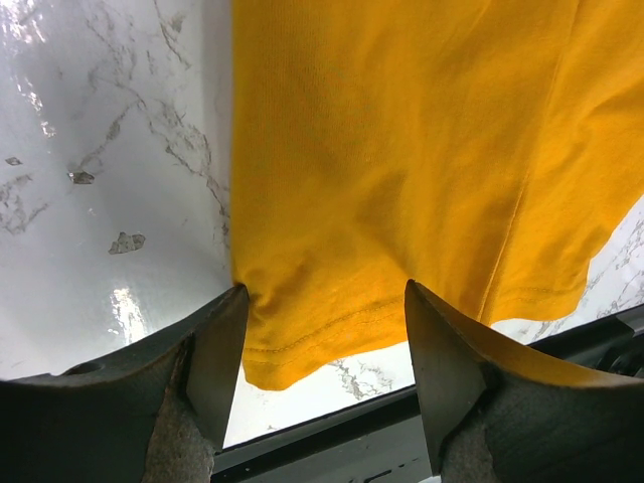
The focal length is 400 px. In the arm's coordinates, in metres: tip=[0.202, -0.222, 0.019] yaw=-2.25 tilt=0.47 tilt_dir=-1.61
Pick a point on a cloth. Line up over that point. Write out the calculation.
Cloth: pixel (446, 145)
Spot straight below the gripper: (316, 281)
Offset right in the image ~ 0.054 m
Offset up in the image ~ 0.046 m
Image right, in the arm's axes = (cos(yaw), sin(yaw)) = (cos(-2.25), sin(-2.25)) = (-0.628, -0.778)
Image up, in the arm's axes = (-sin(yaw), cos(yaw)) = (0.778, -0.628)
Move = offset right * image right + offset up * image up = 0.054 * (-0.628, -0.778) + 0.046 * (0.778, -0.628) = (0.002, -0.071) m
Target = tip + move = (0.202, -0.222) + (0.002, -0.071) = (0.204, -0.293) m
Distance to move = sqrt(0.002**2 + (-0.071)**2) = 0.071 m
Already lined up (within 0.02 m)? 0.071 >= 0.02, so no
